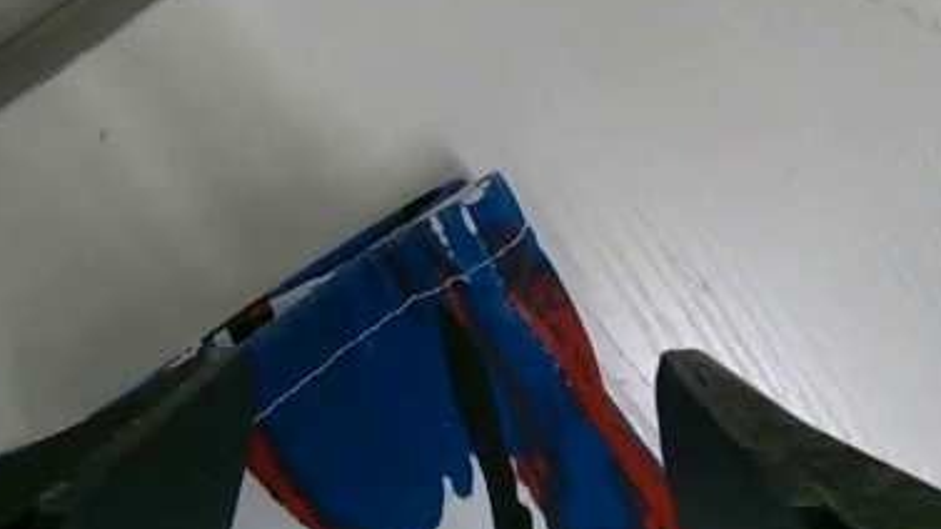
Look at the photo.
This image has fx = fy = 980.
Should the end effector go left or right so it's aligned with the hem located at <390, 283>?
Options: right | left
left
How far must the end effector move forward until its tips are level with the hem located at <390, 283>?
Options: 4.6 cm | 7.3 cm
4.6 cm
